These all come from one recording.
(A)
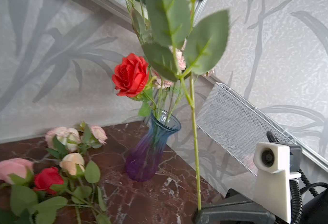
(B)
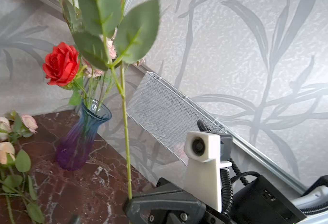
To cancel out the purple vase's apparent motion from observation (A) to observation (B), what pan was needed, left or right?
left
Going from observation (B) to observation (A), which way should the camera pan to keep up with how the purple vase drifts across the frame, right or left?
right
